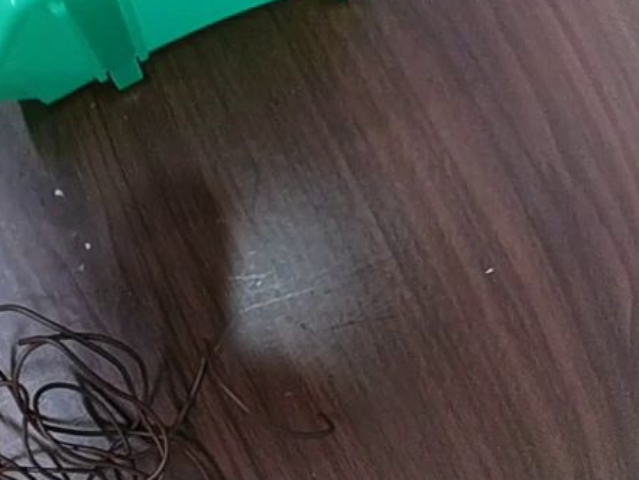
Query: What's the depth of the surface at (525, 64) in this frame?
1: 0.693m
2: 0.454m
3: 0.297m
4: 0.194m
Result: 4
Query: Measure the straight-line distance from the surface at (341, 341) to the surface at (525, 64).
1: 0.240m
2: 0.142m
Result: 2
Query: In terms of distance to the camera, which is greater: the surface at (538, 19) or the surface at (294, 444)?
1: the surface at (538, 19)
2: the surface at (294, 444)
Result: 1
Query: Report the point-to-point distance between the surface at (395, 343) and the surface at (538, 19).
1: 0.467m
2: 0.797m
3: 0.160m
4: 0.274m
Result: 3
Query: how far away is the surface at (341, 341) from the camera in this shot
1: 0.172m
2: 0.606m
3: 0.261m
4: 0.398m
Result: 1
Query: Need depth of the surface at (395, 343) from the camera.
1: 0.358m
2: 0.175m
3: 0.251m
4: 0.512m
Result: 2
